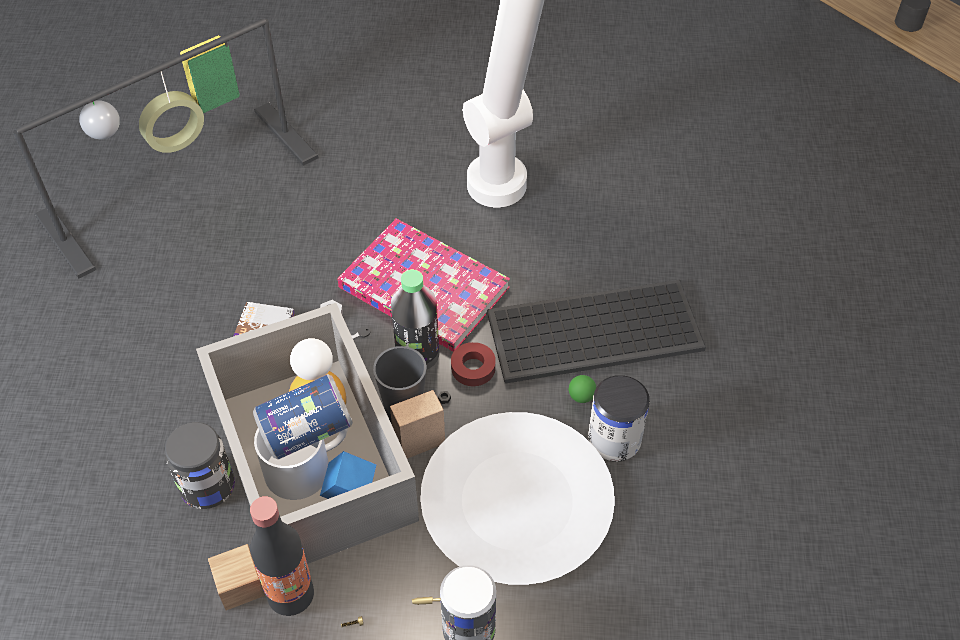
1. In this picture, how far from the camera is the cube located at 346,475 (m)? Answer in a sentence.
The cube located at 346,475 appears at a camera distance of 1.52 m.
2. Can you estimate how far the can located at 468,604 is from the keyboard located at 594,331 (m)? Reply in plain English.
Straight-line distance, the keyboard located at 594,331 to the can located at 468,604: 0.52 m.
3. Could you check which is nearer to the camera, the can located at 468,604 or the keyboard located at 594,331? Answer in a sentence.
Looking at the can located at 468,604 and the keyboard located at 594,331, the camera sits closer to the can.
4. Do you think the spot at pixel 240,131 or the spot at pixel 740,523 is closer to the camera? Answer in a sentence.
Weighing the spot at pixel 240,131 against the spot at pixel 740,523 for camera distance, the nearer is the spot at pixel 740,523.
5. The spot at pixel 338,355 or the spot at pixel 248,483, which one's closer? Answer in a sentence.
Between the spot at pixel 248,483 and the spot at pixel 338,355, the lens is nearest to the spot at pixel 248,483.
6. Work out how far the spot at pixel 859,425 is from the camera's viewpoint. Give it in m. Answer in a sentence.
The spot at pixel 859,425 has a depth from the camera of 1.64 m.
